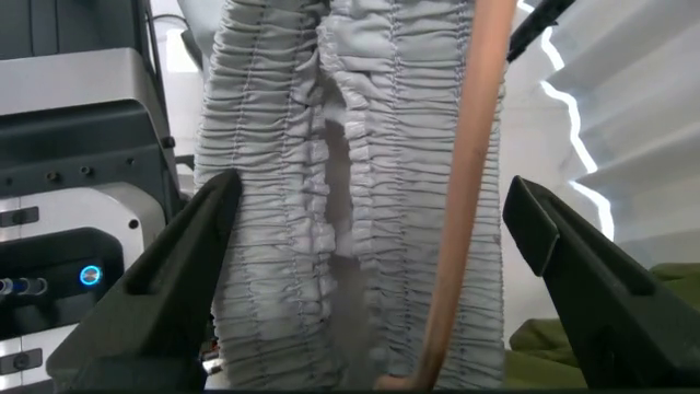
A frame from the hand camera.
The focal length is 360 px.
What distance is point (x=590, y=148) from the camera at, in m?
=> It's 1.315 metres away.
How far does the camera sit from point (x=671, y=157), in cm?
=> Its depth is about 104.2 centimetres.
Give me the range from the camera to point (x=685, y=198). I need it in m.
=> Somewhere near 1.034 metres.
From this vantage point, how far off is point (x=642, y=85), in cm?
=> Roughly 112.8 centimetres.
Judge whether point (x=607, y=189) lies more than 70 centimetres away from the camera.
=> yes
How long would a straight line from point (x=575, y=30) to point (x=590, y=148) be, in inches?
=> That's roughly 17.9 inches.
